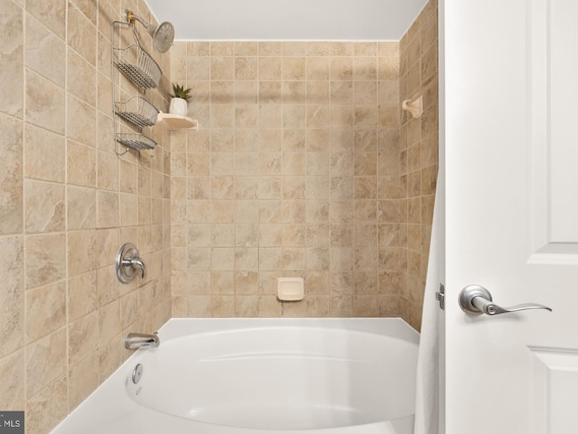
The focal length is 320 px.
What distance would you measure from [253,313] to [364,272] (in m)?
0.70

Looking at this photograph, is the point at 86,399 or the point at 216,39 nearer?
the point at 86,399

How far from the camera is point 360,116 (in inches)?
76.4

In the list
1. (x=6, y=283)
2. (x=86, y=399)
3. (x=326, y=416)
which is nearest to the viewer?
(x=6, y=283)

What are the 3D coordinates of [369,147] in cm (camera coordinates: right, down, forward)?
(48, -41, 194)

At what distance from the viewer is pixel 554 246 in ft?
2.43

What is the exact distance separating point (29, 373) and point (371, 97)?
196cm

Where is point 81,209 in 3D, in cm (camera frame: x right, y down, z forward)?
(-67, -2, 102)

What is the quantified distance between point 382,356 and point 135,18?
189 centimetres

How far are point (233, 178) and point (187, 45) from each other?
33.0 inches

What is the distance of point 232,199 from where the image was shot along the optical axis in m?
1.91

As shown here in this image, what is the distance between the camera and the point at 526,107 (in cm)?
74

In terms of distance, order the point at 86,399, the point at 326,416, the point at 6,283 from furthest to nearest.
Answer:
the point at 326,416 > the point at 86,399 > the point at 6,283

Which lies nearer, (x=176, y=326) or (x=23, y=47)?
(x=23, y=47)

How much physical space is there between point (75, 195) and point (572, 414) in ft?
4.60

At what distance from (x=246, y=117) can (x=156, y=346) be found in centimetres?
131

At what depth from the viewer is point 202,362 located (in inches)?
65.2

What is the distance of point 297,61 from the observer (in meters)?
1.93

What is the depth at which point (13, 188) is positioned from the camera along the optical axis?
2.41ft

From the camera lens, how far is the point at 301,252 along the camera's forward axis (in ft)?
6.31

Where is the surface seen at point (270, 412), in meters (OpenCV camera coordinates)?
(-0.09, 0.99, 1.63)

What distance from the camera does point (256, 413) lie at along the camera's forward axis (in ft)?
5.31

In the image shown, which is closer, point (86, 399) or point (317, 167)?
point (86, 399)
